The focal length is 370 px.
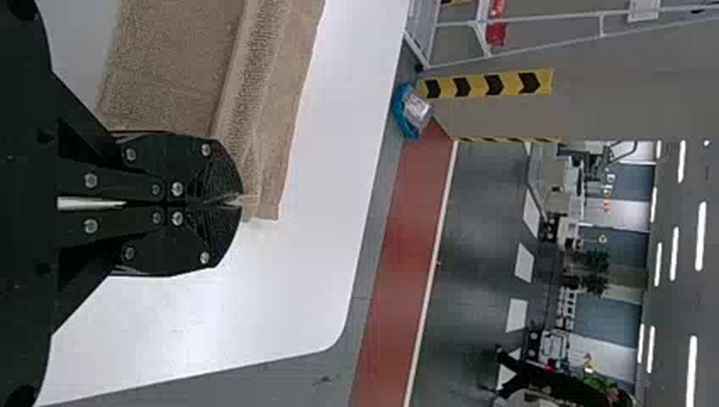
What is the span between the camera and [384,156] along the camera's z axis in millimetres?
2140

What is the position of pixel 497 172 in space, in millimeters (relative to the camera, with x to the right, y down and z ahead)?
(1619, -364, 4488)

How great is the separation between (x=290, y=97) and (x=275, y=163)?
0.219ft

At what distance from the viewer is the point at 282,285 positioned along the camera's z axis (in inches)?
15.75

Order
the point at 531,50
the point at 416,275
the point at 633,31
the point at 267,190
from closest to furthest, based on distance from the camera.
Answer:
the point at 267,190 < the point at 633,31 < the point at 531,50 < the point at 416,275

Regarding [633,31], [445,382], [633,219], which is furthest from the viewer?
[633,219]

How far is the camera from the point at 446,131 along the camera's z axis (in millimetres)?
2867

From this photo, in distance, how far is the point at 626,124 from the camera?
7.088 feet

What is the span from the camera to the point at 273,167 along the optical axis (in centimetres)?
35.0

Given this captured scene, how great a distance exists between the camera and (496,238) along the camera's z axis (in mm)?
4744

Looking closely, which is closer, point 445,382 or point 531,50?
point 531,50

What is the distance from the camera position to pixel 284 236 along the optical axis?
0.397 metres

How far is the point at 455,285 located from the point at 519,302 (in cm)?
379.2

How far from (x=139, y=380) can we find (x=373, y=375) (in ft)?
7.321

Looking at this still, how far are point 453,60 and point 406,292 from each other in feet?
5.138

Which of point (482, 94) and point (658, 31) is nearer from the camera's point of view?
point (658, 31)

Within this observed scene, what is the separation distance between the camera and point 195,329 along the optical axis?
0.318m

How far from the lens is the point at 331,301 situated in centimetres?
47.6

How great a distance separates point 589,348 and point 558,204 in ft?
20.901

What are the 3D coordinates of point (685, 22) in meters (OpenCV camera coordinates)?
(1.381, -0.771, 1.577)

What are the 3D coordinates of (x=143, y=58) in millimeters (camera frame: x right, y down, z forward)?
(-147, -95, 243)

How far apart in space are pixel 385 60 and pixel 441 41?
2043 millimetres

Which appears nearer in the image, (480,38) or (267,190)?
(267,190)
